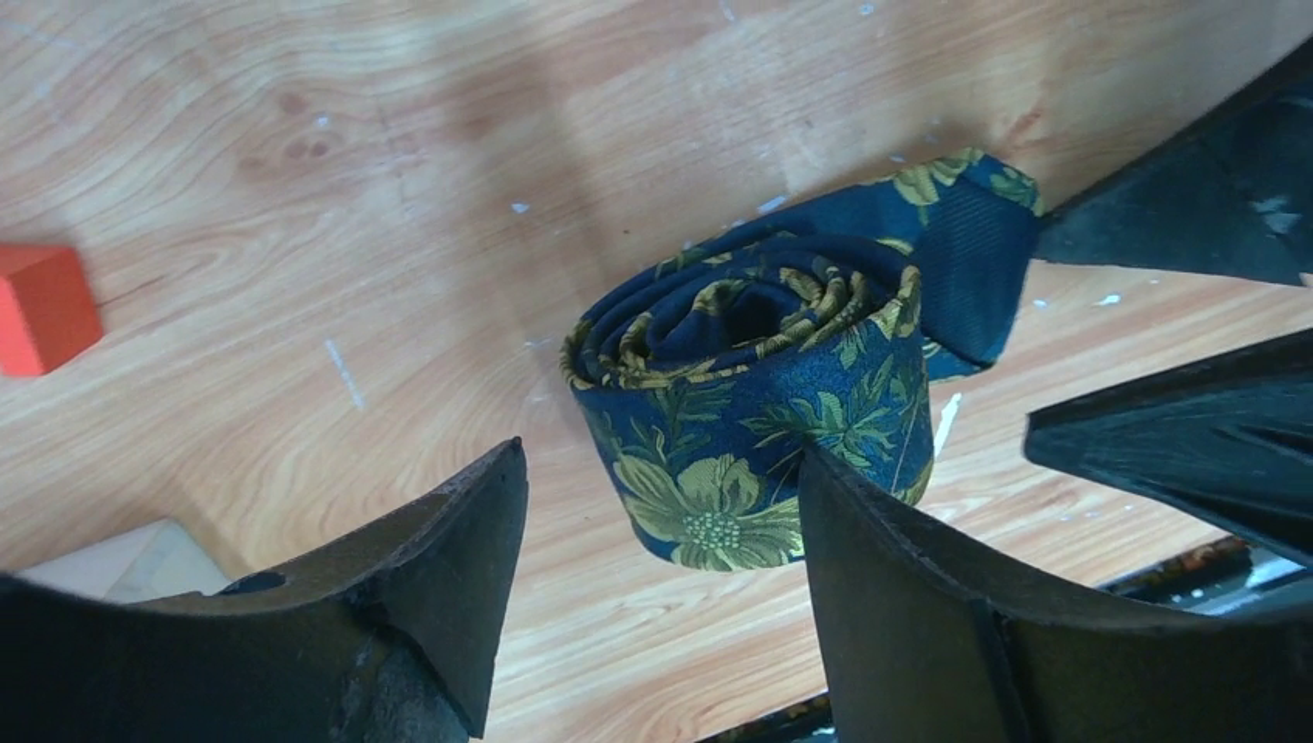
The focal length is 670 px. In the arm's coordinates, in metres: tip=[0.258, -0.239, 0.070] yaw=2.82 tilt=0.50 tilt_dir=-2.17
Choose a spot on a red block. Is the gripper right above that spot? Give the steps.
Red block: at (44, 307)
Where the gripper would land: (662, 456)
Offset right in the picture ~ -0.142 m
Offset up in the picture ~ 0.027 m
Picture right, in the arm's axes = (cos(yaw), sin(yaw)) = (cos(2.82), sin(2.82)) = (-0.949, 0.316)
Picture up, in the arm's axes = (-sin(yaw), cos(yaw)) = (-0.316, -0.949)
Move = offset right * picture right + offset up * picture up = -0.142 * (-0.949, 0.316) + 0.027 * (-0.316, -0.949) = (0.126, -0.070) m
Goal = tip + move = (0.258, -0.239) + (0.126, -0.070) = (0.384, -0.309) m
Distance to move = sqrt(0.126**2 + (-0.070)**2) = 0.144 m
Lined up (within 0.02 m)? 0.144 >= 0.02, so no
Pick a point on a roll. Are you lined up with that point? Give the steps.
Roll: at (757, 406)
Where the gripper would land: (662, 456)
Offset right in the picture ~ 0.019 m
Offset up in the picture ~ 0.017 m
Picture right, in the arm's axes = (cos(yaw), sin(yaw)) = (cos(2.82), sin(2.82)) = (-0.949, 0.316)
Picture up, in the arm's axes = (-sin(yaw), cos(yaw)) = (-0.316, -0.949)
Move = offset right * picture right + offset up * picture up = 0.019 * (-0.949, 0.316) + 0.017 * (-0.316, -0.949) = (-0.023, -0.010) m
Goal = tip + move = (0.258, -0.239) + (-0.023, -0.010) = (0.235, -0.249) m
Distance to move = sqrt((-0.023)**2 + (-0.010)**2) = 0.025 m
Lined up (within 0.02 m)? 0.025 >= 0.02, so no
